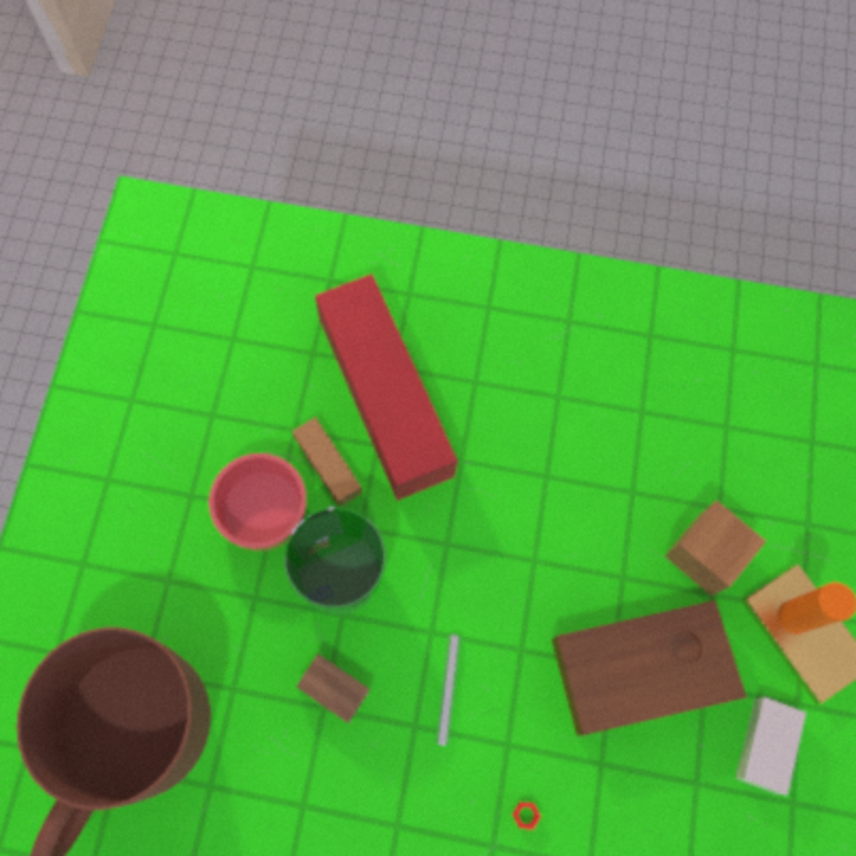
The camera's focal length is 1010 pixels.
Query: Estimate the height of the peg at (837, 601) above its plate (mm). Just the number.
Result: 60
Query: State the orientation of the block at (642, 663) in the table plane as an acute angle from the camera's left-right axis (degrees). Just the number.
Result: 13
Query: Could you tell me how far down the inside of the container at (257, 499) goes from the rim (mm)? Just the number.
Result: 21
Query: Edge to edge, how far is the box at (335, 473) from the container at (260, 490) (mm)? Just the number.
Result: 13
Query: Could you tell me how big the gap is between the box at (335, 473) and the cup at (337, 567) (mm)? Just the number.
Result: 16
